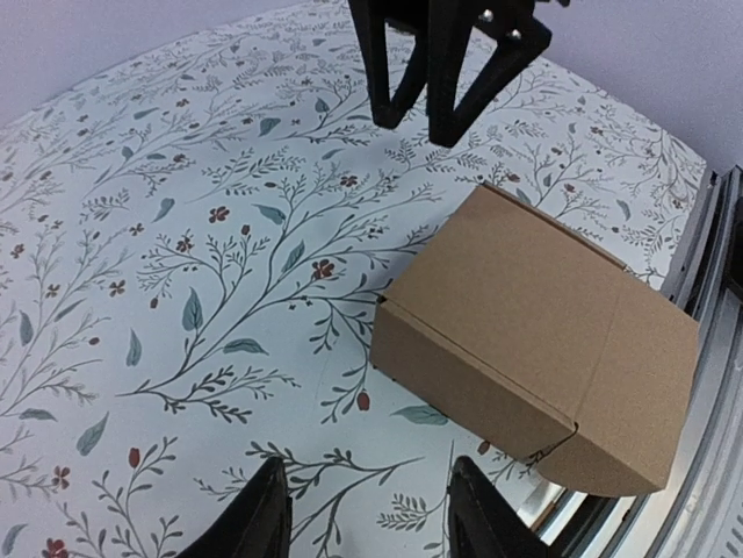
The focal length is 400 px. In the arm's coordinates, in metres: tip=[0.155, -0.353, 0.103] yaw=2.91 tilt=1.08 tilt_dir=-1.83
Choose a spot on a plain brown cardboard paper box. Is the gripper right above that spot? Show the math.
Plain brown cardboard paper box: pixel (512, 324)
Going straight down, the gripper lands at: (355, 503)
Error right in the image ≈ 0.066 m
Error up in the image ≈ 0.070 m
Image right, in the arm's axes = (cos(yaw), sin(yaw)) = (cos(2.91), sin(2.91)) = (-0.973, 0.230)
Image up, in the arm's axes = (-sin(yaw), cos(yaw)) = (-0.230, -0.973)
Move = error right * image right + error up * image up = 0.066 * (-0.973, 0.230) + 0.070 * (-0.230, -0.973) = (-0.080, -0.053) m
New position = tip + move = (0.155, -0.353) + (-0.080, -0.053) = (0.075, -0.406) m
Length of the move = sqrt((-0.080)^2 + (-0.053)^2) = 0.096 m
Lined up (within 0.02 m)? 0.096 >= 0.02, so no
